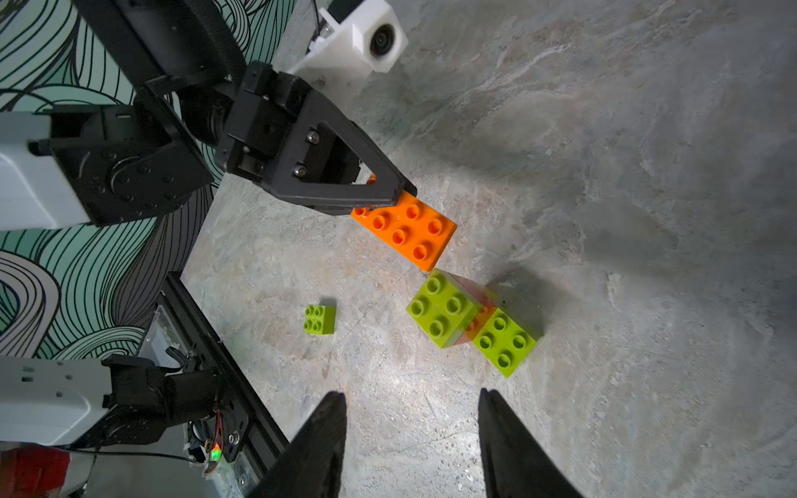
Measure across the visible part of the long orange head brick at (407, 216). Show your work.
Actual size ≈ 2.9 cm
Edges: (389, 244), (418, 200)
Size in the image = √((418 − 389)² + (244 − 200)²) = 53 px
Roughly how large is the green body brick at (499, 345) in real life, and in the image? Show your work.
Actual size ≈ 3.1 cm
Edges: (488, 359), (518, 325)
Size in the image = √((518 − 488)² + (359 − 325)²) = 45 px
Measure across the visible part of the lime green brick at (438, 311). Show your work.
Actual size ≈ 3.4 cm
Edges: (422, 329), (462, 287)
Size in the image = √((462 − 422)² + (329 − 287)²) = 58 px
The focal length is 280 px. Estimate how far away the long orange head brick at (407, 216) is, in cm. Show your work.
Distance from the camera = focal length × actual size ÷ size in the image = 280 × 2.9 ÷ 53 = 15.3 cm
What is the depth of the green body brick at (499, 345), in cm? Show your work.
Distance from the camera = focal length × actual size ÷ size in the image = 280 × 3.1 ÷ 45 = 19.3 cm
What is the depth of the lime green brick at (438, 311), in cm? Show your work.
Distance from the camera = focal length × actual size ÷ size in the image = 280 × 3.4 ÷ 58 = 16.4 cm
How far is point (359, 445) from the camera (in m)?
0.297
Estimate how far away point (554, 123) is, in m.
0.258
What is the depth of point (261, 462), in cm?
35.9
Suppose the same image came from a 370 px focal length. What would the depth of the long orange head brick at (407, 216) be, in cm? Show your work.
Distance from the camera = focal length × actual size ÷ size in the image = 370 × 2.9 ÷ 53 = 20.2 cm
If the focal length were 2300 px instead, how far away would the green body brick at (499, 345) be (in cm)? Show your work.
Distance from the camera = focal length × actual size ÷ size in the image = 2300 × 3.1 ÷ 45 = 158.4 cm
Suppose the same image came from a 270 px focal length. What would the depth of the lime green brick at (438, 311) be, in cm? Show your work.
Distance from the camera = focal length × actual size ÷ size in the image = 270 × 3.4 ÷ 58 = 15.8 cm
